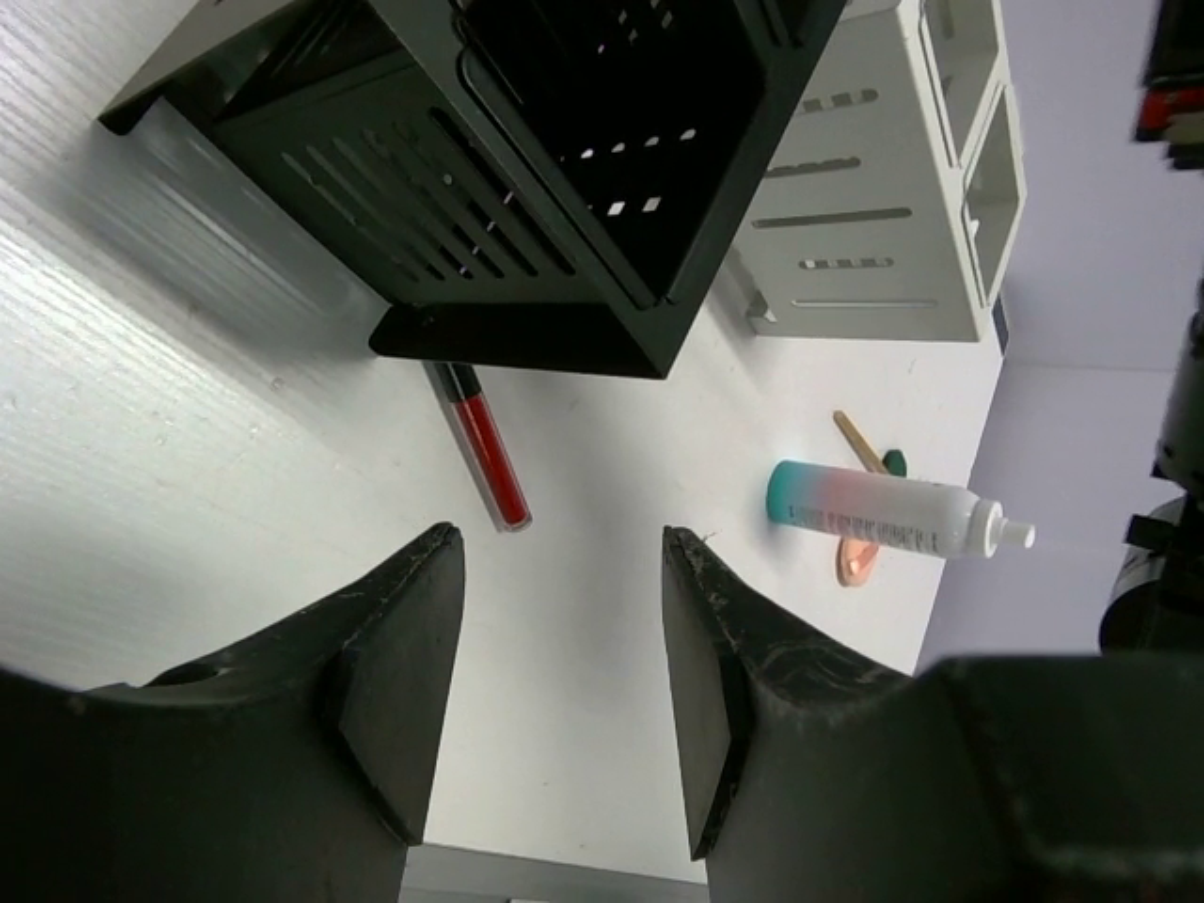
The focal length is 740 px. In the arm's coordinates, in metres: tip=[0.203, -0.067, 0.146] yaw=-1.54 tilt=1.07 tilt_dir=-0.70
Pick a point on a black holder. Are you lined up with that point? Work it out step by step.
Black holder: at (537, 170)
Where the gripper would land, going straight down: (243, 464)
Gap right in the picture ≈ -0.001 m
Gap up in the picture ≈ 0.072 m
Picture right, in the arm's axes = (cos(yaw), sin(yaw)) = (cos(-1.54), sin(-1.54)) = (0.031, -1.000)
Picture up, in the arm's axes = (-sin(yaw), cos(yaw)) = (1.000, 0.031)
Move = gap right * picture right + gap up * picture up = -0.001 * (0.031, -1.000) + 0.072 * (1.000, 0.031) = (0.072, 0.003) m
New position = tip + move = (0.203, -0.067) + (0.072, 0.003) = (0.275, -0.064) m
Distance to move = sqrt(0.072^2 + 0.003^2) = 0.072 m
Lined up (within 0.02 m)? 0.072 >= 0.02, so no
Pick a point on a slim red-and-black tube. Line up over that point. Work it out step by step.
Slim red-and-black tube: at (461, 386)
Where the gripper would land, going straight down: (243, 464)
Gap right in the picture ≈ 0.083 m
Gap up in the picture ≈ 0.021 m
Picture right, in the arm's axes = (cos(yaw), sin(yaw)) = (cos(-1.54), sin(-1.54)) = (0.031, -1.000)
Picture up, in the arm's axes = (-sin(yaw), cos(yaw)) = (1.000, 0.031)
Move = gap right * picture right + gap up * picture up = 0.083 * (0.031, -1.000) + 0.021 * (1.000, 0.031) = (0.024, -0.082) m
New position = tip + move = (0.203, -0.067) + (0.024, -0.082) = (0.227, -0.149) m
Distance to move = sqrt(0.024^2 + (-0.082)^2) = 0.085 m
Lined up before moving (within 0.02 m)? 0.085 >= 0.02, so no
